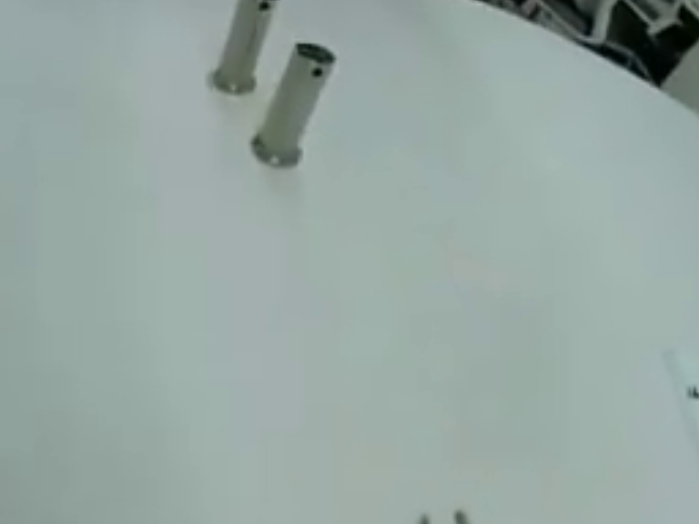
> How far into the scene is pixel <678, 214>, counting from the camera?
roughly 50.3 cm
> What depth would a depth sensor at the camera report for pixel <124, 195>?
roughly 24.8 cm
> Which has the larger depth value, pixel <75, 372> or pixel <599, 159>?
pixel <599, 159>
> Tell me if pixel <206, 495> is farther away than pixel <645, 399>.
no
